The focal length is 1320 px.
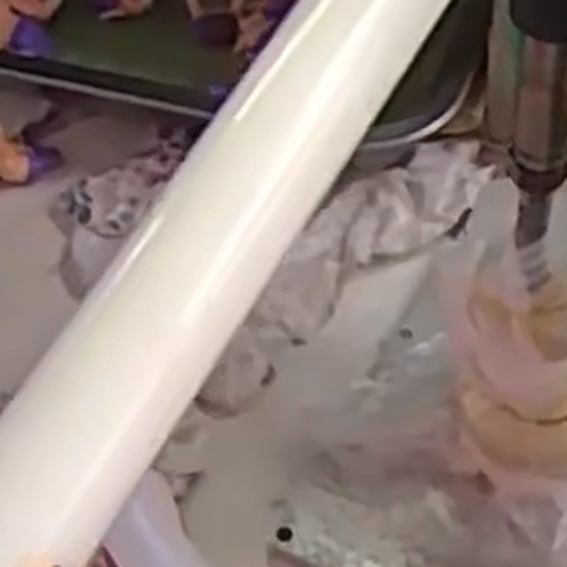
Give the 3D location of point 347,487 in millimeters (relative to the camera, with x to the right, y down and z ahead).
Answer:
(24, 75, 482)

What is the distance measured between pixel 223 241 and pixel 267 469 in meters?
0.32

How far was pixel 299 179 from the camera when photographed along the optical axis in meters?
0.20

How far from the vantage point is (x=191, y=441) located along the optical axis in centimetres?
50.4

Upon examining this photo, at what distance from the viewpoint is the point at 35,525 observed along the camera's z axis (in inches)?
6.65

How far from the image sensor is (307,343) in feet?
1.76

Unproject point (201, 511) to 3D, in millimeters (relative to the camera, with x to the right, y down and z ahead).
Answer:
(-30, 85, 495)

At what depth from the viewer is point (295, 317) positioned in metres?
0.54

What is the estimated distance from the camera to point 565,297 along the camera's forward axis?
389mm

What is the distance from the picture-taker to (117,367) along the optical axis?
0.579 feet

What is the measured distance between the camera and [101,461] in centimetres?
17.3

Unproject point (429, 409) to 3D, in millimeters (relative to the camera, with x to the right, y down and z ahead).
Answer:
(53, 45, 474)

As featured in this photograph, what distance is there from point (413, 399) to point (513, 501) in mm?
54

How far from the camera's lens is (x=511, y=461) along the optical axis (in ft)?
1.47
